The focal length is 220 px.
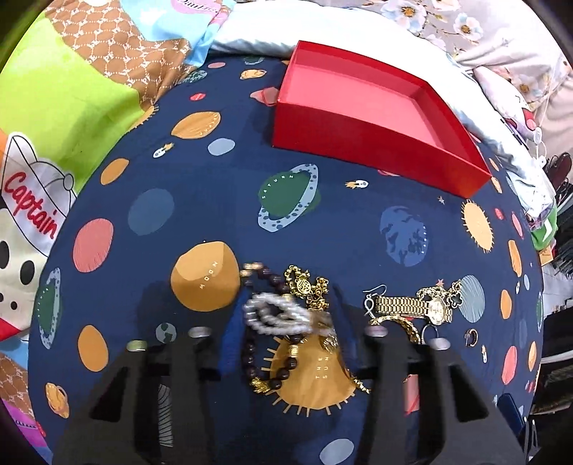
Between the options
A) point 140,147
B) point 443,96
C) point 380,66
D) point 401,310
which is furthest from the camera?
point 443,96

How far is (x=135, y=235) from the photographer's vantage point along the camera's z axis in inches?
5.33

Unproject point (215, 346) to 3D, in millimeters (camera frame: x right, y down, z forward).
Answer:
(-26, 41, 70)

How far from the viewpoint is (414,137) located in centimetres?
14.9

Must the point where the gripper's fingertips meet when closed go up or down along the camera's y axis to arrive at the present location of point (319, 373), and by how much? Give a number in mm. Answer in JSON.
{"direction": "down", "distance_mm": 52}

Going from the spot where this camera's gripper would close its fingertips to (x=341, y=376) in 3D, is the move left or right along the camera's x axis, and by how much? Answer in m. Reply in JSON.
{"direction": "right", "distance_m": 0.035}

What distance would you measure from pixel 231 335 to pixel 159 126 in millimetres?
227

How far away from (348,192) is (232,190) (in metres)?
0.093

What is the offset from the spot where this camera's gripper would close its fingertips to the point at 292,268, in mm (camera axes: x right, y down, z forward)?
(4, -11, 10)

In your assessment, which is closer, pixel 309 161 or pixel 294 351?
pixel 294 351

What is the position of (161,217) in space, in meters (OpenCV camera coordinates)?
(-0.092, -0.011, 0.144)

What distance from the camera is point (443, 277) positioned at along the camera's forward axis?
15.4 centimetres

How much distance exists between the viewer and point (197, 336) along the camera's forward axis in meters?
0.071

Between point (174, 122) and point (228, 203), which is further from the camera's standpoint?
point (174, 122)

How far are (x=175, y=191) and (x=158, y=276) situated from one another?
0.068 m

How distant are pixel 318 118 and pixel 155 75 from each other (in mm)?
247

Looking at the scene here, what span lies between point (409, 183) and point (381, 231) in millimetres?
73

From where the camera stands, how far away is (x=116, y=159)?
0.546 feet

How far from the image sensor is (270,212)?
158mm

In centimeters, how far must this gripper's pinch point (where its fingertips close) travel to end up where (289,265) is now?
1.7

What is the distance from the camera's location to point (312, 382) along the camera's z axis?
0.111m

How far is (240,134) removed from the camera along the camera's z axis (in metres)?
0.192

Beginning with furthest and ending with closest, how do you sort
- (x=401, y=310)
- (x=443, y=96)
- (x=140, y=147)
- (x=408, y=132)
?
(x=443, y=96)
(x=408, y=132)
(x=140, y=147)
(x=401, y=310)

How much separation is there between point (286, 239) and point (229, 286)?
0.049m

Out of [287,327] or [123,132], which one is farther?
[123,132]

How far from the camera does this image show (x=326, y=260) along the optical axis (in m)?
0.147

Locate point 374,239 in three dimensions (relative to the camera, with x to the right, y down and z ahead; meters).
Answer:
(0.066, 0.005, 0.159)
